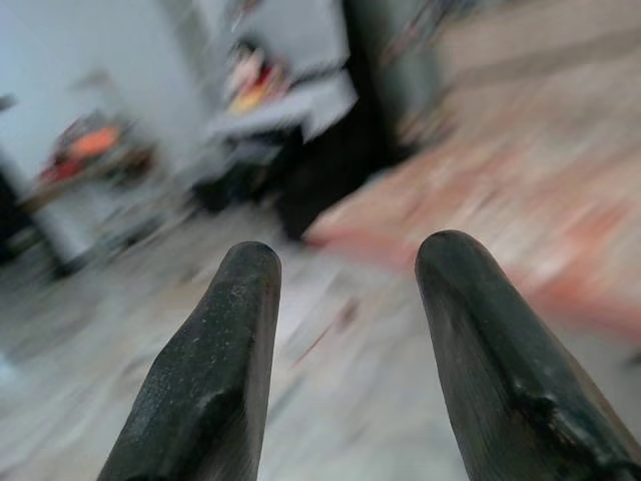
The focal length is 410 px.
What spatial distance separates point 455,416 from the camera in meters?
0.087

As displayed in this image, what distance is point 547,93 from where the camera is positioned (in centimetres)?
114.4

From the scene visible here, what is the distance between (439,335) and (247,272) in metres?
0.048

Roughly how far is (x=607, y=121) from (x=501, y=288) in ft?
2.856

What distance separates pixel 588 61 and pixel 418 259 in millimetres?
1224

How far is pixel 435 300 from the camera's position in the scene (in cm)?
9.5

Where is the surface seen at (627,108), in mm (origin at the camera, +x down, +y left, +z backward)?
(-250, -587, -773)

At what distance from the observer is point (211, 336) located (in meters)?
0.063

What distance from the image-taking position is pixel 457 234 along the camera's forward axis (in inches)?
3.83

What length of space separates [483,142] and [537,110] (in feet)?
0.480

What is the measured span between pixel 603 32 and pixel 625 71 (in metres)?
0.185

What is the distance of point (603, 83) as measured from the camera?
81.7 centimetres

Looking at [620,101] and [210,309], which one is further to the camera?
[620,101]

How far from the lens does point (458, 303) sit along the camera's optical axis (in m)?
0.079

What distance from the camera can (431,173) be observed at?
0.736 meters

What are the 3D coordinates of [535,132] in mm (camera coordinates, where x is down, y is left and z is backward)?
(-207, -415, -786)

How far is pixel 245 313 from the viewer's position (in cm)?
6.9

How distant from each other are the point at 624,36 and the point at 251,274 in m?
1.217

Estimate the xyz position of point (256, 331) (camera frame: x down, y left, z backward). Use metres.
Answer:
(0.015, 0.011, -0.067)
